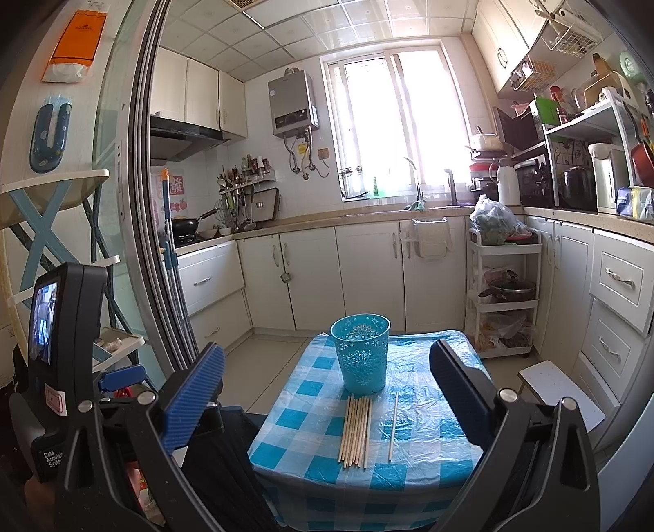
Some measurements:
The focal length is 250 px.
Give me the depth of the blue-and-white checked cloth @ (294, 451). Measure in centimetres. 38 centimetres
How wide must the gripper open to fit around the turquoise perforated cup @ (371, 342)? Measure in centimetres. 11 centimetres
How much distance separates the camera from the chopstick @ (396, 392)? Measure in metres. 0.51 metres
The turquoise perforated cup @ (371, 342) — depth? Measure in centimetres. 48 centimetres
